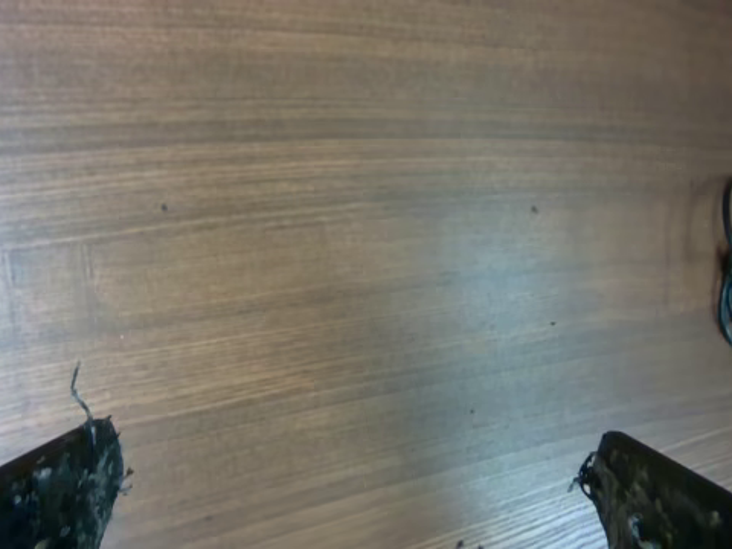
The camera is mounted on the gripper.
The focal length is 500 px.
Camera distance of the spot at pixel (241, 209)? Answer in a sentence. -> In this image, the depth of the spot at pixel (241, 209) is roughly 29.3 centimetres.
Are the camera and the spot at pixel (516, 244) more than 20 centimetres apart? (Y/N) -> Y
Estimate the distance between the camera and the spot at pixel (514, 25). Answer in a sentence. -> The distance between the lens and the spot at pixel (514, 25) is 36.1 centimetres.
Camera-to-spot at pixel (77, 383) range? Answer in a sentence. -> From where the picture was taken, the spot at pixel (77, 383) is about 26.4 centimetres away.
Is the spot at pixel (526, 461) or is the spot at pixel (333, 159) the farther one from the camera? Answer in a sentence. -> Comparing the spot at pixel (526, 461) with the spot at pixel (333, 159), the object at greater depth is the spot at pixel (526, 461).
dist the spot at pixel (77, 383) to the spot at pixel (514, 25)? Answer in a sentence. -> The real-world distance between the spot at pixel (77, 383) and the spot at pixel (514, 25) is approximately 37.1 centimetres.
distance camera the spot at pixel (200, 73)
Answer in a sentence. -> The estimated depth of the spot at pixel (200, 73) from the camera is 28.2 centimetres.
